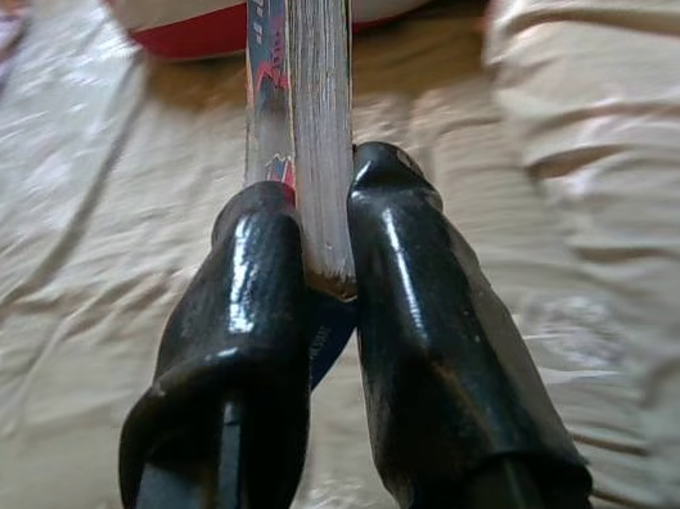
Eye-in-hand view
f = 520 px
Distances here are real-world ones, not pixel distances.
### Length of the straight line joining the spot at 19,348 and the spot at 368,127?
roughly 18.3 inches

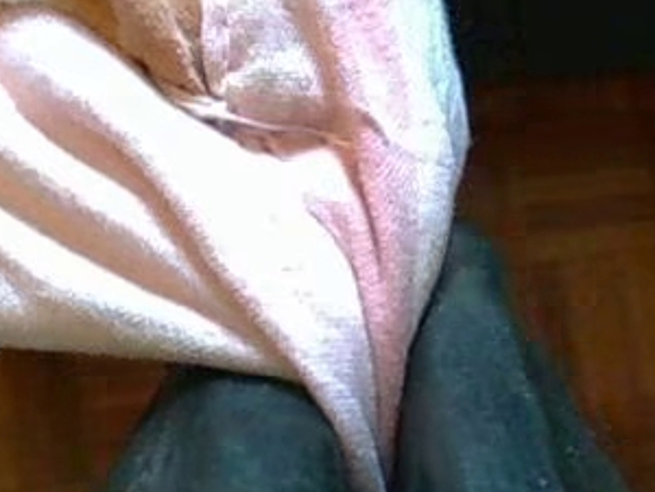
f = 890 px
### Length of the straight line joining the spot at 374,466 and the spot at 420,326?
roughly 0.4 inches

